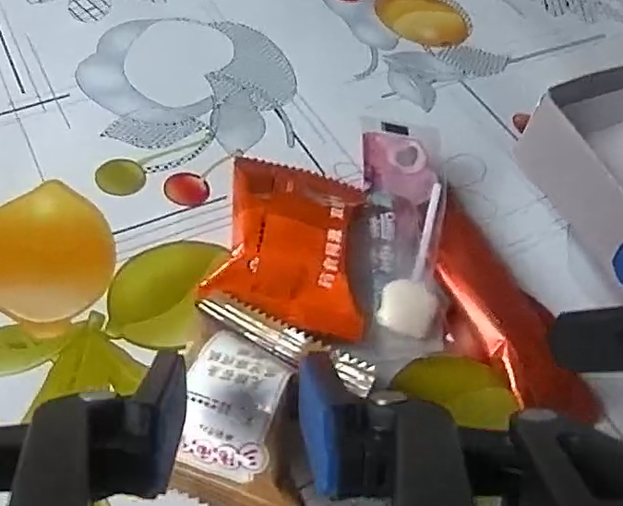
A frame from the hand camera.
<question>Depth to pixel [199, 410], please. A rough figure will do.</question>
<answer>around 19 cm</answer>
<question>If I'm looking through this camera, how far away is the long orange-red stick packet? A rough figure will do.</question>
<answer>around 24 cm</answer>
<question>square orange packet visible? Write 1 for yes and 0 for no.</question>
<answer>1</answer>
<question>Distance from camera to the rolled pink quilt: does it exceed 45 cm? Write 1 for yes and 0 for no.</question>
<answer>not in the image</answer>
